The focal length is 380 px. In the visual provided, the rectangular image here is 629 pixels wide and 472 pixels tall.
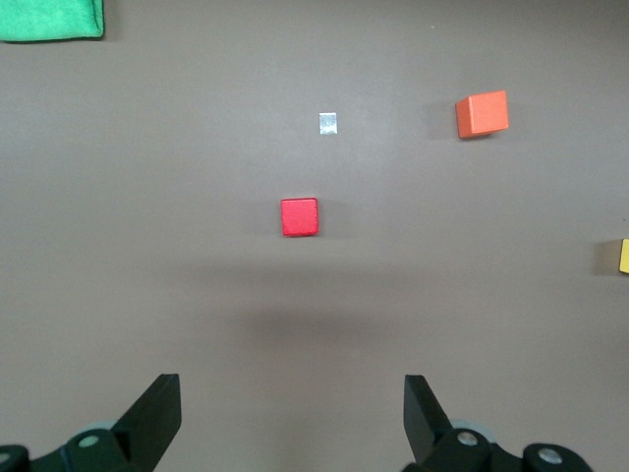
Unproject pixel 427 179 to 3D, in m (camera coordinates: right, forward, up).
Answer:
(0.160, 0.556, 0.089)

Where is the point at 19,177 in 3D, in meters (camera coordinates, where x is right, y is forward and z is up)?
(-0.442, 0.559, 0.093)

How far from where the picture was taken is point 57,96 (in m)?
0.542

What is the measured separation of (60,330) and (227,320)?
0.869 ft

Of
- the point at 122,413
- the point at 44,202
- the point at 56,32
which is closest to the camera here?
the point at 56,32

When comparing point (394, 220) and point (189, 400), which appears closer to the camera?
point (394, 220)

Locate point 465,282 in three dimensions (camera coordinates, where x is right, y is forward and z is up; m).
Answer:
(0.224, 0.577, -0.064)

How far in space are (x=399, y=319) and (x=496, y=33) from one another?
432 millimetres

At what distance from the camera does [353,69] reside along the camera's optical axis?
53.5cm

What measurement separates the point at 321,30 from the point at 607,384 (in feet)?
2.278

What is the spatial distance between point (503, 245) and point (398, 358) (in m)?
0.235

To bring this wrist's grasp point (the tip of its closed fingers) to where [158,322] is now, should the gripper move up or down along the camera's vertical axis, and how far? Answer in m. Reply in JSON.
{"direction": "down", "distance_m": 0.064}

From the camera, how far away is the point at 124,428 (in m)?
0.114

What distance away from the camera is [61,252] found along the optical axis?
57.4 cm

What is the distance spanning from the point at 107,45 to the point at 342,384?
0.608 metres

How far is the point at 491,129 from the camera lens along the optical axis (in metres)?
0.501

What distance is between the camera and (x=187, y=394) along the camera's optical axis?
0.605 metres

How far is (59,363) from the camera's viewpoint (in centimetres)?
59.9

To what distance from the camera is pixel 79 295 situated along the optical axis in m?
0.583

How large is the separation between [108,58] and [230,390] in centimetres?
52.5

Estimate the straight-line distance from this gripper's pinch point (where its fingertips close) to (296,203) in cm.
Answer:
37.0

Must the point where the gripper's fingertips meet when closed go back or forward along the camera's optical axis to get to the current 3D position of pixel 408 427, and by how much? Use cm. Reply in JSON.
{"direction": "back", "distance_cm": 2.1}

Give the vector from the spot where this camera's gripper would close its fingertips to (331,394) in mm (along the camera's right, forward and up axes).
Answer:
(33, 439, -183)

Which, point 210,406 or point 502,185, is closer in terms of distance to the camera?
point 502,185

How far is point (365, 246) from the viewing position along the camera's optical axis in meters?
0.570

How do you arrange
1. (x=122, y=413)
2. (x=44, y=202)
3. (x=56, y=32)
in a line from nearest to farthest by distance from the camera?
(x=56, y=32)
(x=44, y=202)
(x=122, y=413)

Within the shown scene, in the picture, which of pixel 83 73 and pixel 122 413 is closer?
pixel 83 73
